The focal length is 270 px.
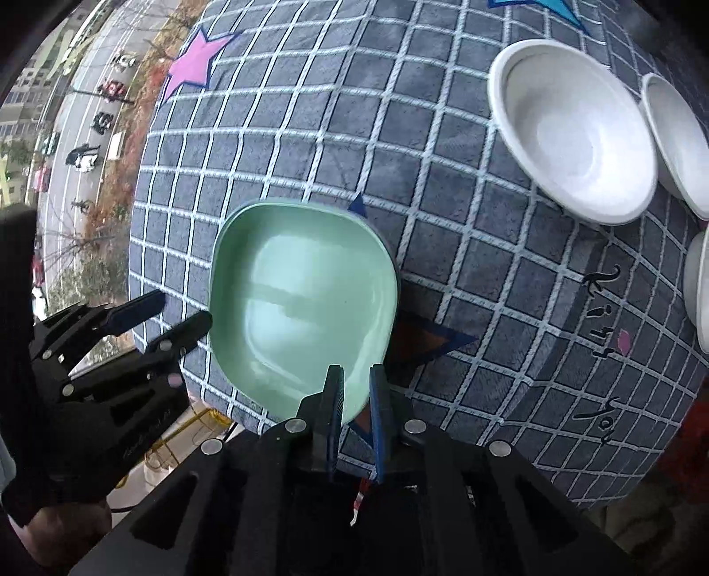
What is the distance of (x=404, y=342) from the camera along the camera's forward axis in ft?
0.638

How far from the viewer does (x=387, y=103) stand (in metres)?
0.152

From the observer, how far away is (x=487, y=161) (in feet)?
0.492

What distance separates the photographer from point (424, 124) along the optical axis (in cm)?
15.2

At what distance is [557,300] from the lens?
161 millimetres

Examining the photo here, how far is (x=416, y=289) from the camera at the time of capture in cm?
18.3

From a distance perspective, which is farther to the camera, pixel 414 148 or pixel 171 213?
pixel 171 213

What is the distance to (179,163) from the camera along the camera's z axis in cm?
19.4

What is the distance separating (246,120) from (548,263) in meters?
0.256

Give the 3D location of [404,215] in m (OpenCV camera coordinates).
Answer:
(0.031, -0.057, 0.172)

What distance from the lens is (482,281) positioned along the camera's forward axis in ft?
0.562

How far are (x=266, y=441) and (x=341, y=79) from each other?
222 mm

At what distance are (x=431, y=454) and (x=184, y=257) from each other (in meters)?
0.251

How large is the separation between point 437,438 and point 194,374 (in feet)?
0.912

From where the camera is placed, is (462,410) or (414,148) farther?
(462,410)

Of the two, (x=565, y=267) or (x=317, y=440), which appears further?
(x=565, y=267)

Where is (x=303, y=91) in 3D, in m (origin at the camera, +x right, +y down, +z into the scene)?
(-0.041, -0.159, 0.159)

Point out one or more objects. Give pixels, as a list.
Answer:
- pale green square plate (306, 301)
